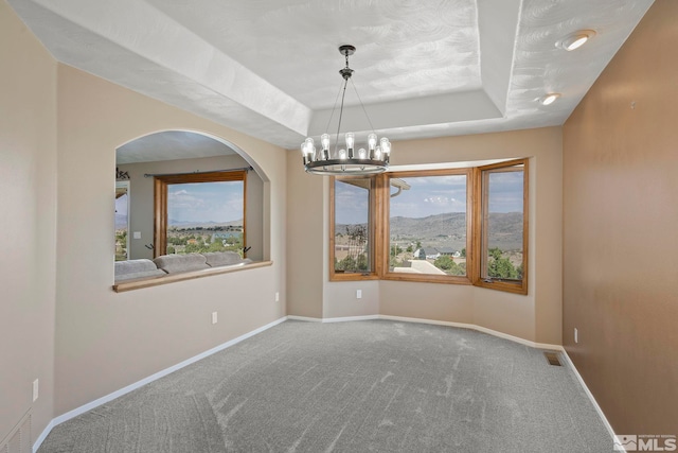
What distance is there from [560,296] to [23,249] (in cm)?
483

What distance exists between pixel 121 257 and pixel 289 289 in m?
3.67

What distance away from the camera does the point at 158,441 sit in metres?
2.43

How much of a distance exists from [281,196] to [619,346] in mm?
4235

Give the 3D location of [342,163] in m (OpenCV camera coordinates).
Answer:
(0.03, -0.53, 3.19)

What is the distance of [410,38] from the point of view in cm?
295

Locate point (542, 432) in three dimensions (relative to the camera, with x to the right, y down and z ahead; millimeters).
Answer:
(1378, 1389, 2547)

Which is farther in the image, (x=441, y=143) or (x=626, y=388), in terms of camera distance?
(x=441, y=143)

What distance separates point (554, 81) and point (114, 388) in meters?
4.27

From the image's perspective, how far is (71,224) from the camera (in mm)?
2740

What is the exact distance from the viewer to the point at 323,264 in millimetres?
5457

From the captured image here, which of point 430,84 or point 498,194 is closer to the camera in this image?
point 430,84

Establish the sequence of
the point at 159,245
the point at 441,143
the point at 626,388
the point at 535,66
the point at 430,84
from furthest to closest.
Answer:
1. the point at 159,245
2. the point at 441,143
3. the point at 430,84
4. the point at 535,66
5. the point at 626,388

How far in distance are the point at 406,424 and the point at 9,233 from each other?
8.92ft

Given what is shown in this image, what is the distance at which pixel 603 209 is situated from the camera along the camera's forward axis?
8.82 ft

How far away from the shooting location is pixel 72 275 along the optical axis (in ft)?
9.00

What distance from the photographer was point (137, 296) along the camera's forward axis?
3.26 metres

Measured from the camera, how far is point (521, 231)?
4633mm

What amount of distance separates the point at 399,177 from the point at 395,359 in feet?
8.92

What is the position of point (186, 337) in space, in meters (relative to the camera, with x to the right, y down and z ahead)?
(-1.54, 1.13, 3.82)

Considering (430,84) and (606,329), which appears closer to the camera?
(606,329)

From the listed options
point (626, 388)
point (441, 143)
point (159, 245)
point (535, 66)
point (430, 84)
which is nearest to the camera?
point (626, 388)

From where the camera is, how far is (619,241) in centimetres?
237
